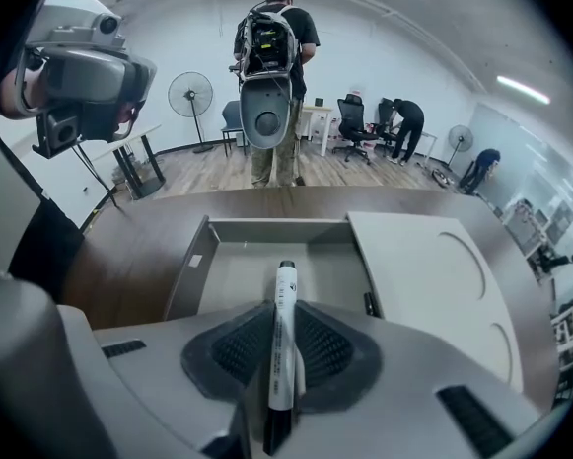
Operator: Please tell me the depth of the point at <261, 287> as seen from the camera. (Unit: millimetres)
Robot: 130 mm
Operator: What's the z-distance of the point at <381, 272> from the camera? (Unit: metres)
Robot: 0.094 m
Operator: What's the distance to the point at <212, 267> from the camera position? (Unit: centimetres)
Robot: 14.2 cm
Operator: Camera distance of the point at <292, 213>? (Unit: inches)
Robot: 7.8 in
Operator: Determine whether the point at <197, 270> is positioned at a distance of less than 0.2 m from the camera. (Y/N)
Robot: Y
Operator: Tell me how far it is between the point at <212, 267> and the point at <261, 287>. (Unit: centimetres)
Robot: 5.7 cm
